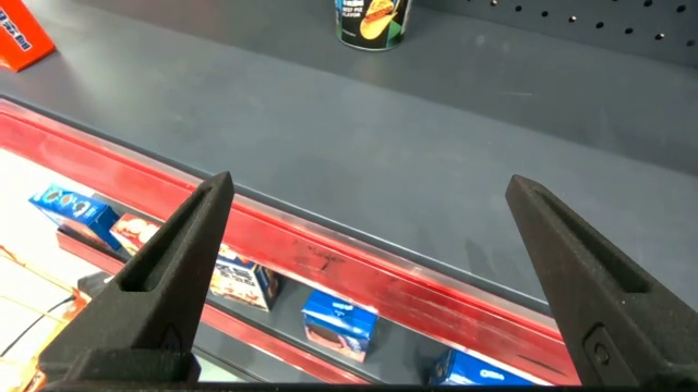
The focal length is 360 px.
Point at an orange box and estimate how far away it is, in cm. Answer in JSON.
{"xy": [27, 45], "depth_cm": 30.3}
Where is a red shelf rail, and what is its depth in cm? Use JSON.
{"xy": [430, 303], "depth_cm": 23.2}
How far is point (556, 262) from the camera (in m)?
0.095
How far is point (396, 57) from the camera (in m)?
0.346
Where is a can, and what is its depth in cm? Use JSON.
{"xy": [372, 20], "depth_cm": 32.9}
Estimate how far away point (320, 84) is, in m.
0.316
